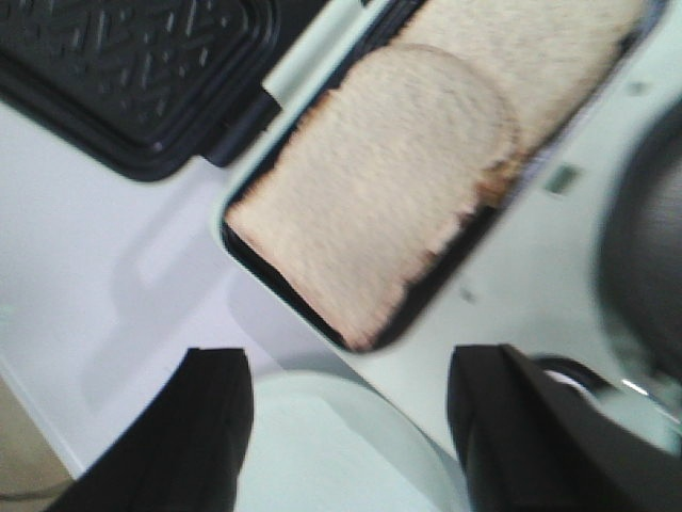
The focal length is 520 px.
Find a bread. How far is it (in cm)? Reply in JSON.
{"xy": [368, 192], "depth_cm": 26.4}
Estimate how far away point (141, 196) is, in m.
0.408
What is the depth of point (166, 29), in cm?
26.0
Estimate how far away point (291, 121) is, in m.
0.317
